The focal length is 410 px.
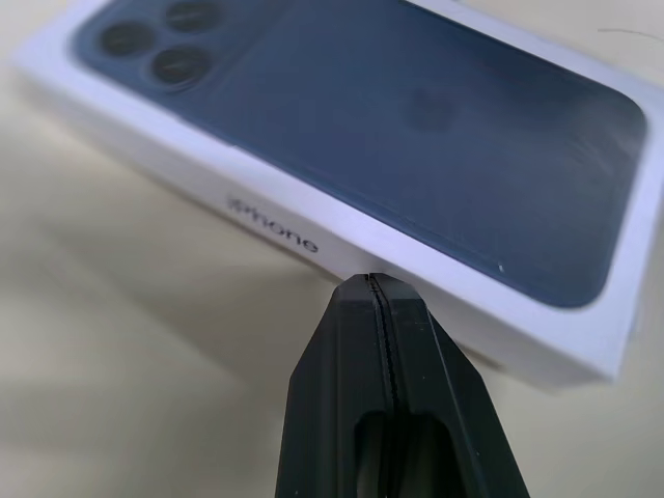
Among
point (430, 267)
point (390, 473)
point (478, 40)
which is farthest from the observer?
point (478, 40)

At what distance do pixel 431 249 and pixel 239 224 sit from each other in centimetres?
5.1

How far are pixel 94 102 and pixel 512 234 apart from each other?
0.330 feet

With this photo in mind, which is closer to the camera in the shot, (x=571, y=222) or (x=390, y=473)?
(x=390, y=473)

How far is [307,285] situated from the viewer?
0.351ft

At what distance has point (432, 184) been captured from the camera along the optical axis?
92 millimetres

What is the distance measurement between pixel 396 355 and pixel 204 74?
0.081 metres

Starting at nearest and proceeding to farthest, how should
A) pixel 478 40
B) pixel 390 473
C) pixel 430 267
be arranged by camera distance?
pixel 390 473
pixel 430 267
pixel 478 40

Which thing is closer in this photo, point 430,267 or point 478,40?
point 430,267

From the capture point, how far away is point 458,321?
90 mm

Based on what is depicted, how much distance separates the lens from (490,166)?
0.095m

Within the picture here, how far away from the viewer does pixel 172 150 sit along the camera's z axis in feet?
0.302

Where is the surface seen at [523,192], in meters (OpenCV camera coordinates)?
(0.043, -0.013, 0.093)

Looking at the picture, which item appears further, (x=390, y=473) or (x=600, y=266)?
(x=600, y=266)

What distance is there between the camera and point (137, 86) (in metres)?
0.097

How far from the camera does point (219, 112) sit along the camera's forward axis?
0.096m

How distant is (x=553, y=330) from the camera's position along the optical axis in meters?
0.080

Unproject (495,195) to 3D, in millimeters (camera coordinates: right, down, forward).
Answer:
(37, -12, 92)

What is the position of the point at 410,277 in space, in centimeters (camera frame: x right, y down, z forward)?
(1.6, 0.6, 8.7)

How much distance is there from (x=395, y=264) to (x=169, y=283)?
0.057m

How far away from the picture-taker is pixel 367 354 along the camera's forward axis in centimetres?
6.4

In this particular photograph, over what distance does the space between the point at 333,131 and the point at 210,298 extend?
0.167ft
